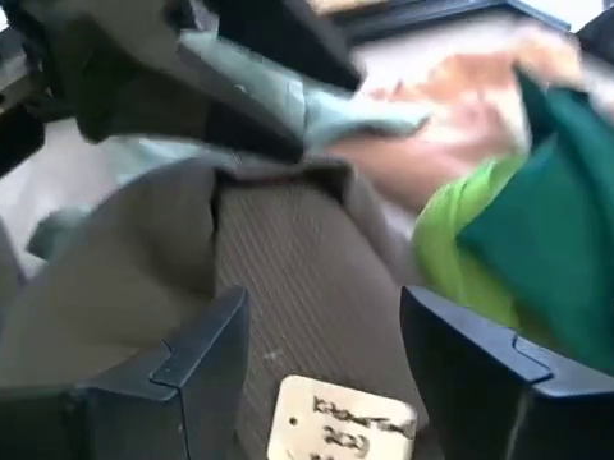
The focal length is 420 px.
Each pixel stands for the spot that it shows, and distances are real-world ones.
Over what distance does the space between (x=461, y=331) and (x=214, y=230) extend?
4.29 inches

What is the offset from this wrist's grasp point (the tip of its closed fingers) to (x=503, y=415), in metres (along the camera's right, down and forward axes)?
(0.025, 0.010, -0.044)

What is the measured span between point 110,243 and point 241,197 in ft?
0.196

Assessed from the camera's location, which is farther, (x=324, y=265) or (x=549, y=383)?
(x=324, y=265)

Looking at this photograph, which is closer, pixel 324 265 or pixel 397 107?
pixel 324 265

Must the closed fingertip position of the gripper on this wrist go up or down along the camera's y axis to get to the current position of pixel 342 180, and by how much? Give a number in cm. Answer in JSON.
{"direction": "up", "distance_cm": 4.0}

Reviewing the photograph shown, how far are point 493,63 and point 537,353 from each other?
0.352 meters

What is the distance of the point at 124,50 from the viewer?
113 millimetres

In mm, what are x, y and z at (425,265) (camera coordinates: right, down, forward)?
(53, 16, 189)

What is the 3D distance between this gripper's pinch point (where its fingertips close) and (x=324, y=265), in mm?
54

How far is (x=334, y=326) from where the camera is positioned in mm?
156

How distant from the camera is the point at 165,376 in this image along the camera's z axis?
0.060m

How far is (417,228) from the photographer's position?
7.80 inches

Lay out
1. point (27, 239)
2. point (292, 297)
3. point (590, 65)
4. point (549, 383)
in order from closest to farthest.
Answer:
point (549, 383) → point (292, 297) → point (27, 239) → point (590, 65)

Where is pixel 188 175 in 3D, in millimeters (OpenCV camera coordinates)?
(-49, -23, 171)

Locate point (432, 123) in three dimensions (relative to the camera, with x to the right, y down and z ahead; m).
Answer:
(0.093, -0.079, 0.312)

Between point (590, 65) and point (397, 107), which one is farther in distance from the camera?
point (590, 65)

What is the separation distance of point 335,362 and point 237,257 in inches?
2.11

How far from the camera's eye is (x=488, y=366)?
0.228 feet

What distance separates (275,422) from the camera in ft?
0.477

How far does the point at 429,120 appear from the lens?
315 millimetres

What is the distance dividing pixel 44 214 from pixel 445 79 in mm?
340

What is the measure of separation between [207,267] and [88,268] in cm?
5.4

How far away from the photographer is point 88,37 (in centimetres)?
11.3

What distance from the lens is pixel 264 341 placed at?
15.3 centimetres

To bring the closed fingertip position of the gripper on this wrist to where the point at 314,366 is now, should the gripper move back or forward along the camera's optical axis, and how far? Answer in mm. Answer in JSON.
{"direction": "forward", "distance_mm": 41}

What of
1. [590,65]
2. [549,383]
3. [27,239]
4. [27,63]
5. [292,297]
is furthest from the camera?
[590,65]
